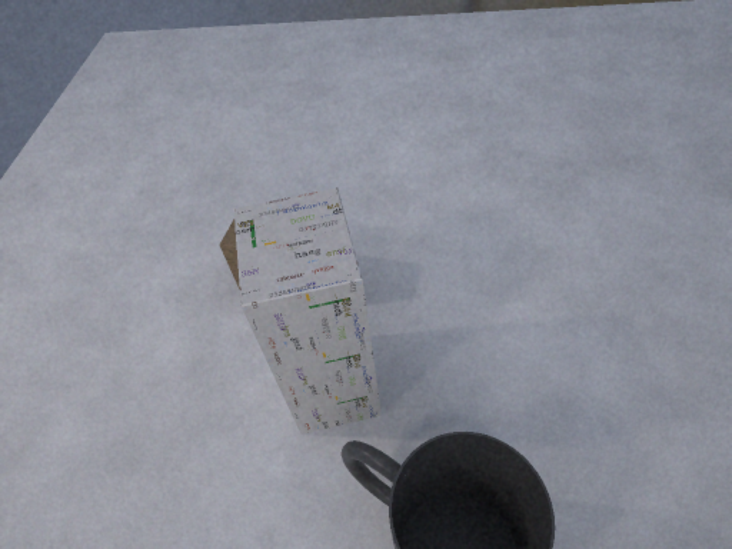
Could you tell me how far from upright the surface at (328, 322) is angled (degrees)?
0 degrees.

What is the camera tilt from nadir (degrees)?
39 degrees.

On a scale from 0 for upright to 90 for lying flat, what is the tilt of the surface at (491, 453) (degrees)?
0 degrees.

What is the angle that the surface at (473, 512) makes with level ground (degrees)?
0 degrees.

